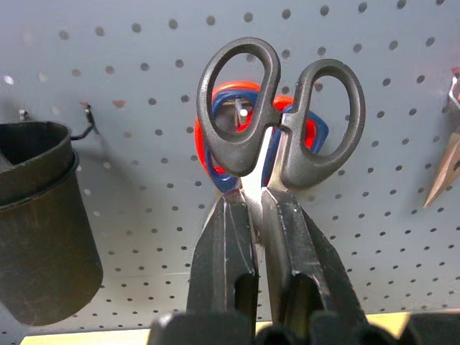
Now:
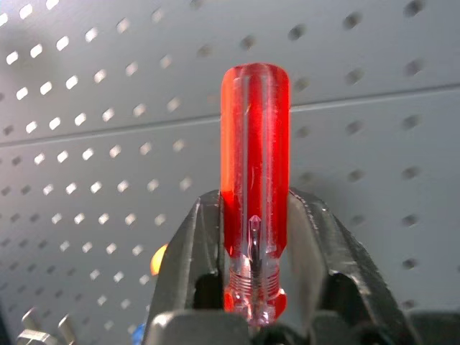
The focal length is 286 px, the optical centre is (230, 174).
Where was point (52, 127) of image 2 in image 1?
out of view
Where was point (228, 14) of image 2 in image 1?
out of view
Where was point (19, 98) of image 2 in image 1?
out of view
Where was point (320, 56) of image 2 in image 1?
out of view
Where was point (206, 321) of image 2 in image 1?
on the gripper
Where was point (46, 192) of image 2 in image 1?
out of view
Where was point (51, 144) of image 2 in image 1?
out of view
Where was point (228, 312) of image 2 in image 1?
on the gripper
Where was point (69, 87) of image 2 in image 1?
out of view
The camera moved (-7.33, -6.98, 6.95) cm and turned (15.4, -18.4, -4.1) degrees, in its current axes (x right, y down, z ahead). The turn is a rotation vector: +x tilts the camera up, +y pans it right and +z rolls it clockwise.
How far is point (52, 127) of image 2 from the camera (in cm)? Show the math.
In image 1: out of view, so can't triangulate
Depth by eye ≈ 18.5 cm
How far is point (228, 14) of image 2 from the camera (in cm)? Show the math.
In image 1: out of view, so can't triangulate
Depth by eye ≈ 13.4 cm
